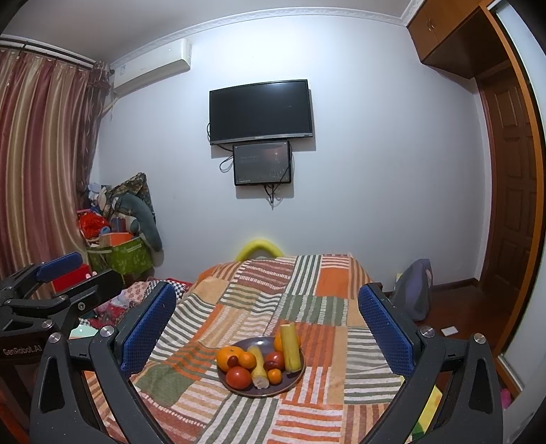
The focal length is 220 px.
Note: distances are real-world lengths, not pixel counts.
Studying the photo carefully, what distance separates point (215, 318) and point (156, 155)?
1.516 meters

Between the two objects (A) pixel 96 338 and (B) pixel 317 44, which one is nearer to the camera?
(A) pixel 96 338

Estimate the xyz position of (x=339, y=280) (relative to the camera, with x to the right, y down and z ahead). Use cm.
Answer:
(24.2, 21.2, 74.8)

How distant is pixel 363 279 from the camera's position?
0.769 metres

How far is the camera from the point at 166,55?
1266 millimetres

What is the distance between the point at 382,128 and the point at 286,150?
2.433 feet

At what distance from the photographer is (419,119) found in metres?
1.276

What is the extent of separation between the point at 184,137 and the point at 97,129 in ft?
3.602

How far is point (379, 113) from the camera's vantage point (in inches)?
52.02

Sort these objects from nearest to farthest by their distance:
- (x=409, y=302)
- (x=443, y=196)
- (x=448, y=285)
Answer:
1. (x=409, y=302)
2. (x=443, y=196)
3. (x=448, y=285)

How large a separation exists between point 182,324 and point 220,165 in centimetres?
123.1

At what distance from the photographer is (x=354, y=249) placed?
1526mm

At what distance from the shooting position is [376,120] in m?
1.337

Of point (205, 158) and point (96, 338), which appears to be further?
point (205, 158)

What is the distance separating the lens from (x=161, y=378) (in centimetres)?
33.0

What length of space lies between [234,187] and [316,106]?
83.0 centimetres

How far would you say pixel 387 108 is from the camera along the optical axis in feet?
4.280

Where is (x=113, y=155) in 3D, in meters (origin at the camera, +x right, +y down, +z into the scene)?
(-1.541, -0.650, 1.634)

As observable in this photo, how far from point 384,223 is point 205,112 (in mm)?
1587

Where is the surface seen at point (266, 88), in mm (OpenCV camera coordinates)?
(-38, -938, 1335)

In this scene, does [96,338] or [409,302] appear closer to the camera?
[96,338]

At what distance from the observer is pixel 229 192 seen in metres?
1.564

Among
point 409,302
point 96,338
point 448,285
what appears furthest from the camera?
point 448,285
